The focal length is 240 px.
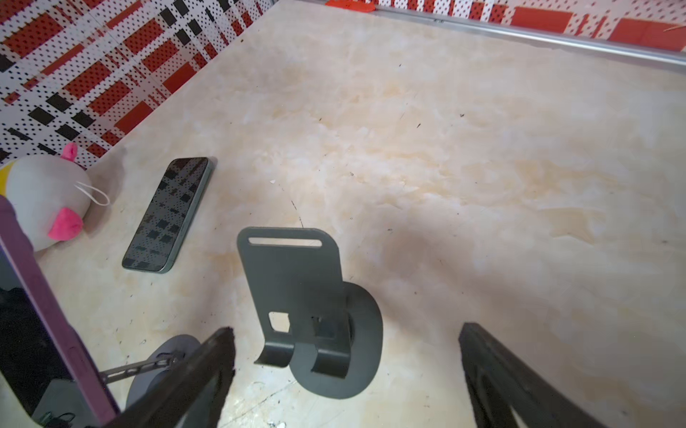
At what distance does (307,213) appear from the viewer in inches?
10.39

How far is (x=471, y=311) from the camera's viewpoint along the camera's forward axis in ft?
0.620

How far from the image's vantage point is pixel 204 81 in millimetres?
437

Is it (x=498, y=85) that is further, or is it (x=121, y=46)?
(x=121, y=46)

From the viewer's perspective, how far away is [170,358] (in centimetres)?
21.6

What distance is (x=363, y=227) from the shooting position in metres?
0.241

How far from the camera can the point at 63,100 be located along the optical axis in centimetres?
39.6

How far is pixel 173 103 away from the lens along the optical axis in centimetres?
42.9

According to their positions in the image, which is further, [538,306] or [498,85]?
[498,85]

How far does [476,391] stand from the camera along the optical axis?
0.082m

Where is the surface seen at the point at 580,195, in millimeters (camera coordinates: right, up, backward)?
(202, 11, -207)

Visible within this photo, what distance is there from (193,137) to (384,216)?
12.82 inches

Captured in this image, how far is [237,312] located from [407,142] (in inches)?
9.65

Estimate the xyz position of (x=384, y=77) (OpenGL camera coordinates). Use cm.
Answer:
(5.1, 16.9, -33.0)

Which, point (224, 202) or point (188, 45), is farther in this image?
point (188, 45)

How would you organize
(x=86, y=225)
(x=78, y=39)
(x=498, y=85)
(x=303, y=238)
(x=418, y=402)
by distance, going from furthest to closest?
(x=78, y=39)
(x=86, y=225)
(x=498, y=85)
(x=418, y=402)
(x=303, y=238)

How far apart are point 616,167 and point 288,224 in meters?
0.310

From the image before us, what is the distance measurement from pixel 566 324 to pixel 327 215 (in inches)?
8.30

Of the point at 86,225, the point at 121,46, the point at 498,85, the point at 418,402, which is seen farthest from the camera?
the point at 121,46

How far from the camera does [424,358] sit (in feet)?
0.601

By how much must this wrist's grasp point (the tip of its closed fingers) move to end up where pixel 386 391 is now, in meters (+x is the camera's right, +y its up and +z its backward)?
(0.030, -0.078, -0.086)

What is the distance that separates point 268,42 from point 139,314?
0.445 m

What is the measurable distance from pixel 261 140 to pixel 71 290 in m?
0.289

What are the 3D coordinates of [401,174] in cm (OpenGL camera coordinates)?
(5.8, 3.5, -25.8)

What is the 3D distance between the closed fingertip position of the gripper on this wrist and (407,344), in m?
0.118

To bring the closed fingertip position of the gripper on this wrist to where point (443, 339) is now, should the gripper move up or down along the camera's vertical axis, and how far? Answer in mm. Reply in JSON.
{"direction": "down", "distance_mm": 44}

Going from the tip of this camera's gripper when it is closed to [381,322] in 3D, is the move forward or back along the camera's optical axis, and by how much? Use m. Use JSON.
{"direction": "forward", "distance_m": 0.106}
